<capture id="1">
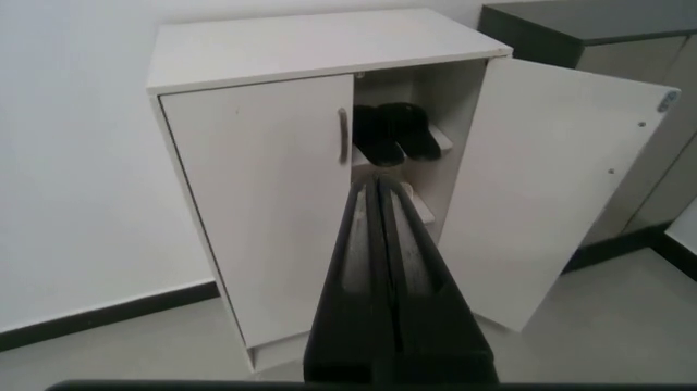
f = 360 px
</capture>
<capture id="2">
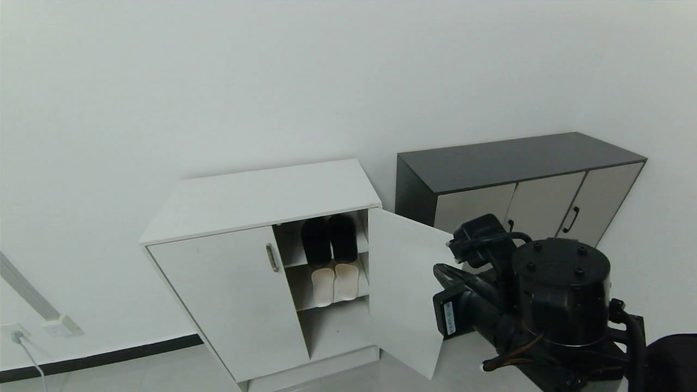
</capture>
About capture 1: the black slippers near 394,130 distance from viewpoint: 694 millimetres
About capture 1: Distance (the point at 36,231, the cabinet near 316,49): 708 millimetres
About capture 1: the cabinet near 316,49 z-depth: 477 millimetres
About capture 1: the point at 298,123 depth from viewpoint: 469 millimetres
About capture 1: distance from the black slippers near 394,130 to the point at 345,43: 232 millimetres
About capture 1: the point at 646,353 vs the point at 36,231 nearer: The point at 36,231
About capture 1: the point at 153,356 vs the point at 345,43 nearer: The point at 345,43
